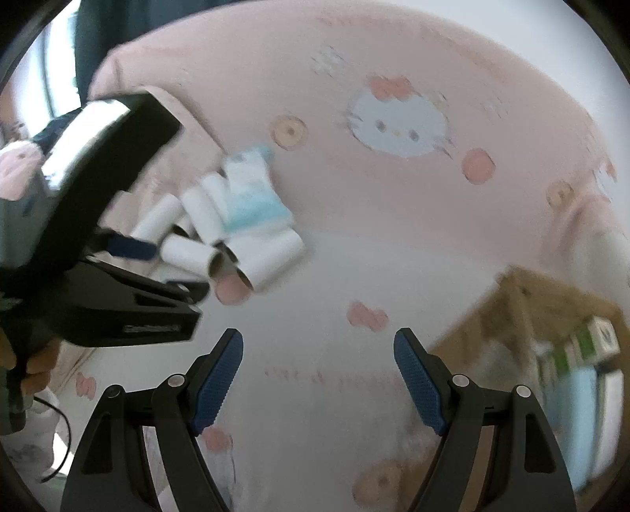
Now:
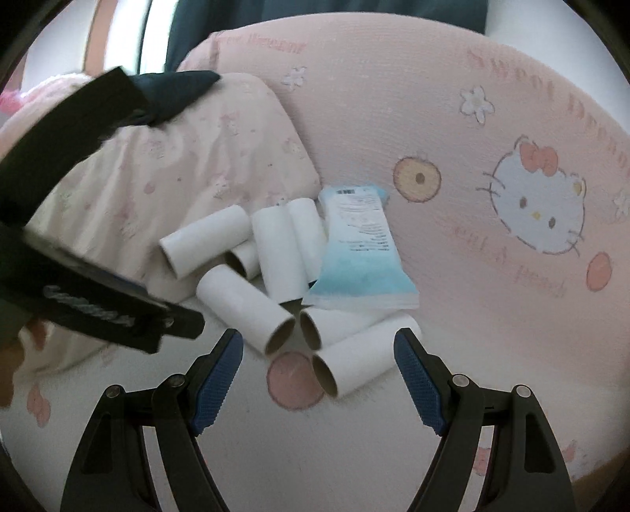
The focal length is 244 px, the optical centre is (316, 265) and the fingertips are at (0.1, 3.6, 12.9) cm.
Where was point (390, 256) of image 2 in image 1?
[267, 196]
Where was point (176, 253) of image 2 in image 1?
[142, 238]
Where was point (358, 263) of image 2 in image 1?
[248, 206]
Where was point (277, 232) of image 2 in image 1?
[199, 202]
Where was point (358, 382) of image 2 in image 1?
[265, 277]
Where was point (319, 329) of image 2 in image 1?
[234, 253]
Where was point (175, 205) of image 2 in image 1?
[131, 209]
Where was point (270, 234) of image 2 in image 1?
[195, 204]
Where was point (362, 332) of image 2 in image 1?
[261, 248]
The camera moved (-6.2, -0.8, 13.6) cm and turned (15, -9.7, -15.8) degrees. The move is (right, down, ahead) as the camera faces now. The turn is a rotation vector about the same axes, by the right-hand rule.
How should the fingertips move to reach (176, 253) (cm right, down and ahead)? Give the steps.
Same point in image 1: (142, 238)
Lens distortion: too large to triangulate
Depth ≈ 20.9 cm
Right of the camera ≈ -13.6 cm
Down from the camera ≈ -1.2 cm
From the fingertips = (right, down, depth) - fingertips = (-13.6, -1.2, 20.9) - (0.1, 3.6, 12.9) = (-13.7, -4.8, 8.0) cm
Is that point where the fingertips would close? no
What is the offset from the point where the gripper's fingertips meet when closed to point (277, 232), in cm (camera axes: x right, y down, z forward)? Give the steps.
Same point in image 1: (199, 202)
Lens distortion: too large to triangulate
Depth ≈ 23.9 cm
Right of the camera = (x - centre x) · depth / focal length = (277 - 316) · 23.9 / 244 = -3.8 cm
Down from the camera = (y - centre y) · depth / focal length = (232 - 265) · 23.9 / 244 = -3.2 cm
From the fingertips = (right, down, depth) - fingertips = (-3.8, -3.2, 23.9) - (0.1, 3.6, 12.9) = (-3.9, -6.8, 11.0) cm
Is that point where the fingertips would close? no
